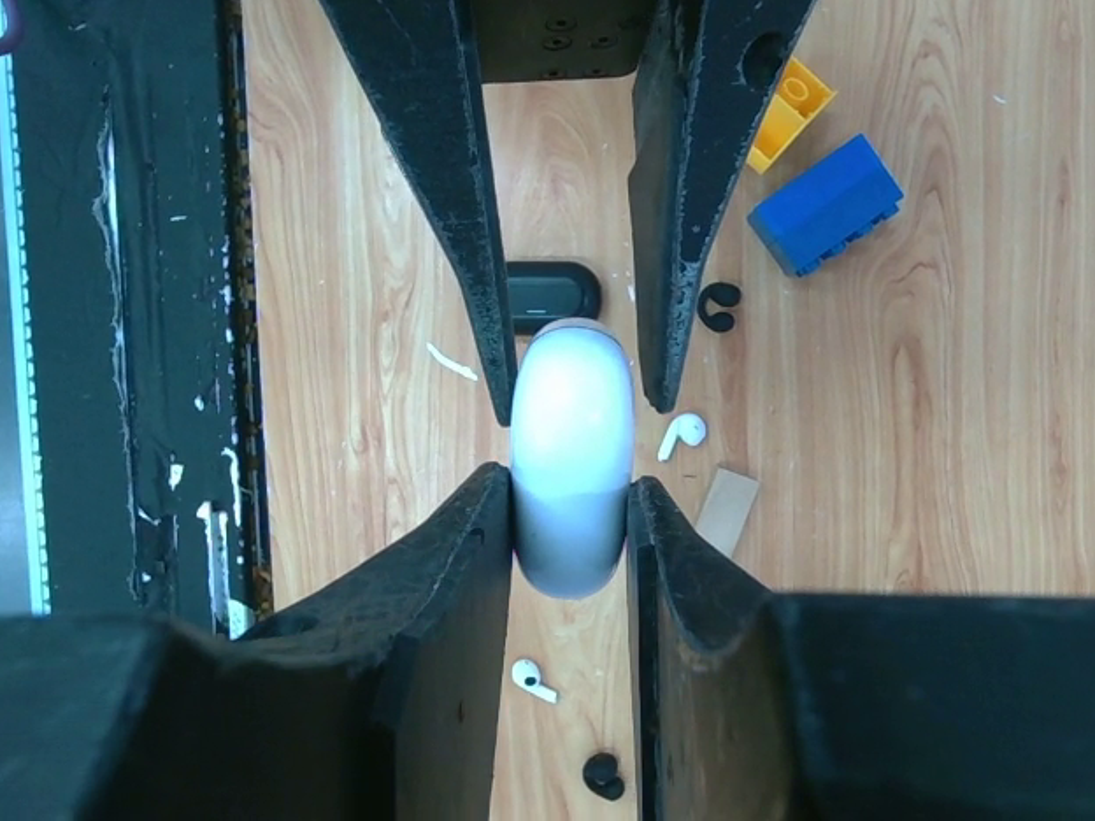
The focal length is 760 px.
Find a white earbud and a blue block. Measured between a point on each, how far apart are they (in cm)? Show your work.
White earbud: pixel (687, 430), depth ≈ 41.0 cm
Blue block: pixel (832, 206), depth ≈ 37.3 cm
Offset across the image ≈ 13.2 cm
Depth offset = 41.0 - 37.3 = 3.7 cm
Distance = sqrt(offset across the image^2 + depth offset^2) = sqrt(13.2^2 + 3.7^2) = 13.7 cm
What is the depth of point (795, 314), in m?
0.409
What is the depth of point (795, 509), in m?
0.416
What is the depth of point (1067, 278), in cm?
40.1
